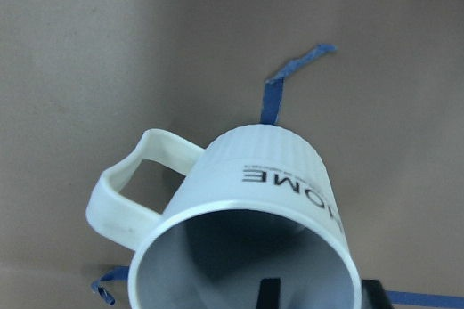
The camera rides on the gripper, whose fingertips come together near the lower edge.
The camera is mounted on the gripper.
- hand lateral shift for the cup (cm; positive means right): -4
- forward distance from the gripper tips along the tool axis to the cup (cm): 11
